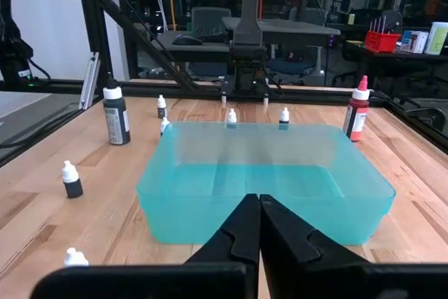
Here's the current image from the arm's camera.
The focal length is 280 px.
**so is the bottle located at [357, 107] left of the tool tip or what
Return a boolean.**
false

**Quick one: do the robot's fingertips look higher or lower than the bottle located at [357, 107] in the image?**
lower

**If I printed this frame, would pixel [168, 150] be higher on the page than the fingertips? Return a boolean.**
true

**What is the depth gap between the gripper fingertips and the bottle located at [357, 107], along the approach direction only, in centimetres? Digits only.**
39.5

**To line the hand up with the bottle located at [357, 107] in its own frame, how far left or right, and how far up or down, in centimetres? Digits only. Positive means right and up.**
[20.7, -3.7]

